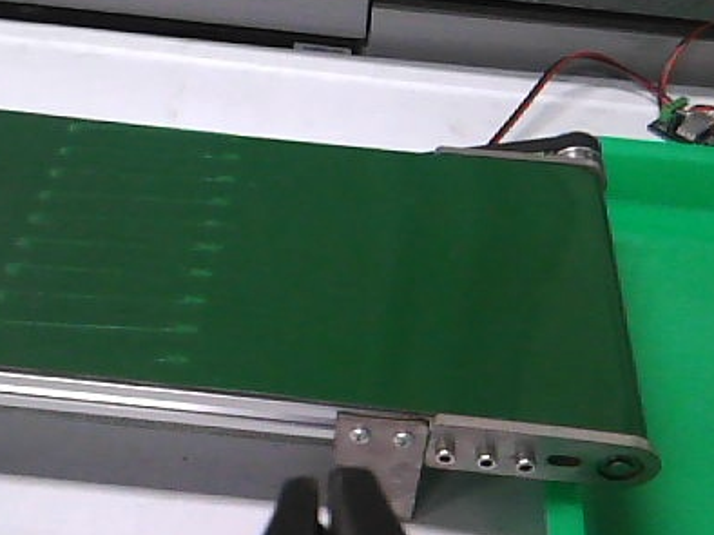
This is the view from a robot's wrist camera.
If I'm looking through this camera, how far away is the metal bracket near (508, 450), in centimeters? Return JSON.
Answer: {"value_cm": 31.1}
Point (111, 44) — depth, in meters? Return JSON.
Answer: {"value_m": 0.534}
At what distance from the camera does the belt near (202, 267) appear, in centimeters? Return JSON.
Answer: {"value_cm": 34.6}
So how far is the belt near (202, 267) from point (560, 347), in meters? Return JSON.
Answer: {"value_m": 0.140}
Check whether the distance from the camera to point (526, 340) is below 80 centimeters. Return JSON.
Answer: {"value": true}
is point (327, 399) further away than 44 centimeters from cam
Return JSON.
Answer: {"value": false}
